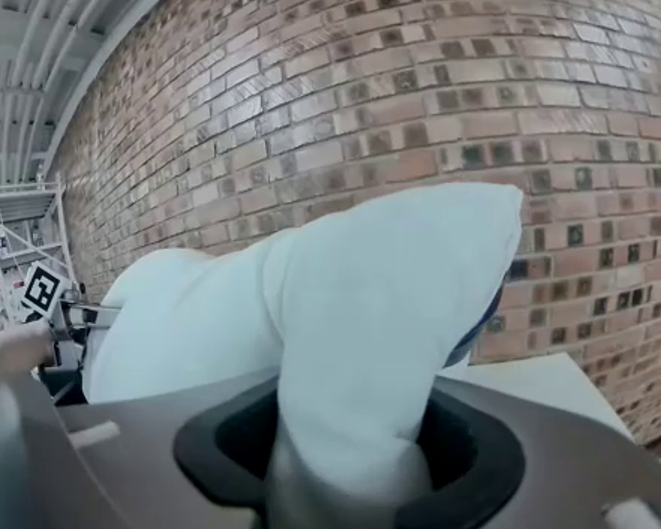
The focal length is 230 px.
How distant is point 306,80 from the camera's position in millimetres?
439

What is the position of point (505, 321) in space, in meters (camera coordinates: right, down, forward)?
(0.388, 0.130, 0.415)

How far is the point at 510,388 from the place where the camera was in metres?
0.35

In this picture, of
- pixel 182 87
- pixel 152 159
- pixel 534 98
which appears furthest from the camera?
pixel 152 159

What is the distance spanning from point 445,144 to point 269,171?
40.2cm

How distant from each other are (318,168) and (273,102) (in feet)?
0.70

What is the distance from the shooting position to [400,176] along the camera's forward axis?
427 millimetres

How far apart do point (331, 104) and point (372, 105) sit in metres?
0.09

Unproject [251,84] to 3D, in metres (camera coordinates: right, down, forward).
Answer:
(-0.215, -0.463, 0.485)

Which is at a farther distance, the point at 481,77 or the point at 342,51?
the point at 342,51

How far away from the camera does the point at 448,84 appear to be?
34.6cm

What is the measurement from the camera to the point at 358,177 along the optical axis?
0.46 metres

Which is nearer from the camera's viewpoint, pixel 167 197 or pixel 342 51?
pixel 342 51

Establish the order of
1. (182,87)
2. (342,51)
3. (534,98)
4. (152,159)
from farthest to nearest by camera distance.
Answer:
(152,159), (182,87), (342,51), (534,98)

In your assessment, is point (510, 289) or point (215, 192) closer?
point (510, 289)

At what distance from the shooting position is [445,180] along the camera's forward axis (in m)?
0.40

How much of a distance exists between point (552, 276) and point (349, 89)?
23.63 inches

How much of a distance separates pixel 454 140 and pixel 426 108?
0.09 m

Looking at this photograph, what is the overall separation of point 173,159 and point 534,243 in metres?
1.01

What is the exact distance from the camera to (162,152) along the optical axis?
64.0cm

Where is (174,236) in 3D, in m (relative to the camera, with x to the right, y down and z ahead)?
(-0.528, -0.093, 0.693)

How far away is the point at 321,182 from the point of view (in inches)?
19.13

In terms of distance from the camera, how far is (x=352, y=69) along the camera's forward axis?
1.316 ft
